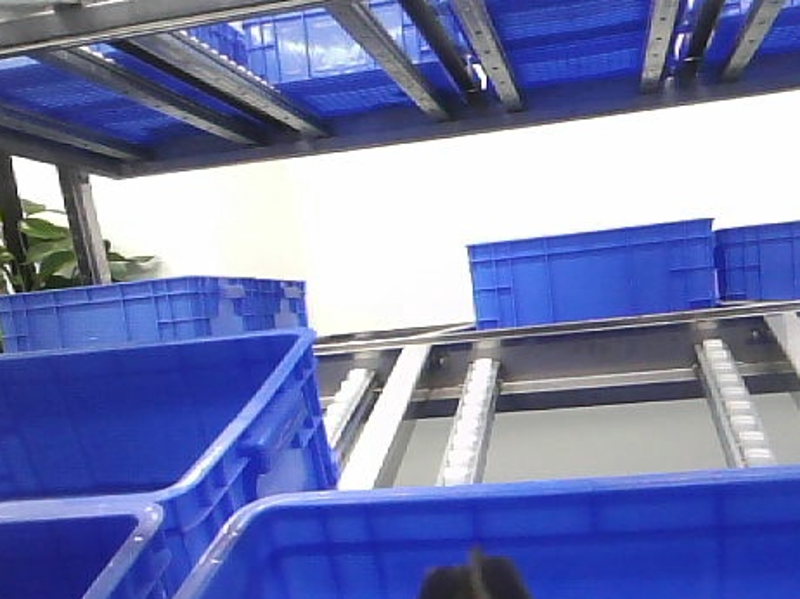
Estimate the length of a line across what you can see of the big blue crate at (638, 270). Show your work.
True span ≈ 42.0 cm
Opposite edges: (475, 289), (713, 262)
Span in pixels = √((713 − 475)² + (289 − 262)²) = 240 px
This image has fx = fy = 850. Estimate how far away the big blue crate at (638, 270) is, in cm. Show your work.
Depth = focal length × true span ÷ span in pixels = 850 × 42.0 ÷ 240 = 148.8 cm
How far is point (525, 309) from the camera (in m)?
1.545
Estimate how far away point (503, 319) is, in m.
1.553
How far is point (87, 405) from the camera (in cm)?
90.3
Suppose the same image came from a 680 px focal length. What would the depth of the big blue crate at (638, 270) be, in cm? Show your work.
Depth = focal length × true span ÷ span in pixels = 680 × 42.0 ÷ 240 = 119.0 cm
